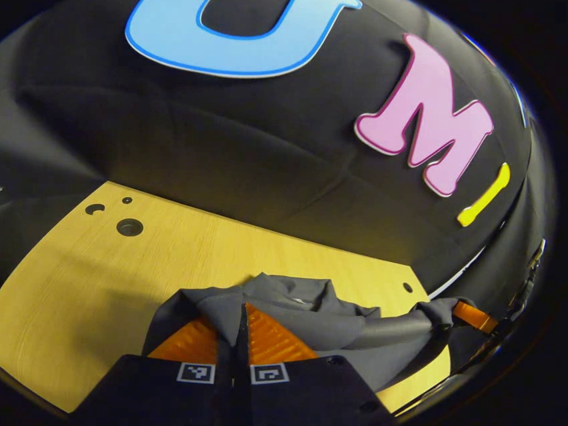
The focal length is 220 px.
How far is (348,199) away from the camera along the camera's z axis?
0.45m

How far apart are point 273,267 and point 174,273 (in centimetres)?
20.8

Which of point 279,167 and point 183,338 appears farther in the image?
point 279,167

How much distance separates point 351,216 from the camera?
49.2cm

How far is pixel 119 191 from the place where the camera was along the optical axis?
40.4 centimetres

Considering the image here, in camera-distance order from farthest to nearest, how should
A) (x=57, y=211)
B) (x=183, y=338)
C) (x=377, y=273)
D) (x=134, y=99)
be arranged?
1. (x=377, y=273)
2. (x=57, y=211)
3. (x=134, y=99)
4. (x=183, y=338)

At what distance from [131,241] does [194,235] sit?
136 millimetres

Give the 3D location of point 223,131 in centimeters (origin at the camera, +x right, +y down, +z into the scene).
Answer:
(-9.3, -15.4, 31.7)

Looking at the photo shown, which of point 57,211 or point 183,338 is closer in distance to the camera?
point 183,338

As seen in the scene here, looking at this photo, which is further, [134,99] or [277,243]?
[277,243]

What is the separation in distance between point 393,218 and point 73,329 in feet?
2.27

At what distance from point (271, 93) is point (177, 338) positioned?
1.115ft

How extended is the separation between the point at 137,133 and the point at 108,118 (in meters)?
0.07

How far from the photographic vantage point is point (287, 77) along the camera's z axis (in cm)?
25.5

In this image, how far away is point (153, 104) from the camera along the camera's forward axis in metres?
0.26

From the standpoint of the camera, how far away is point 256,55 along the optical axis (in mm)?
220

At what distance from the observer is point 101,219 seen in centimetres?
31.6

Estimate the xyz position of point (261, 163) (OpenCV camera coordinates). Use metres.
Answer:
(-0.038, -0.102, 0.374)

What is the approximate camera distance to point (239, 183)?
412mm

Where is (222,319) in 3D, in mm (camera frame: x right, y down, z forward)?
(-33, 71, 108)

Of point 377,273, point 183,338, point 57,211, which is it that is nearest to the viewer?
point 183,338

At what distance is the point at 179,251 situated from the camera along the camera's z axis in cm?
36.4

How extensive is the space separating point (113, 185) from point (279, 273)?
47.6cm
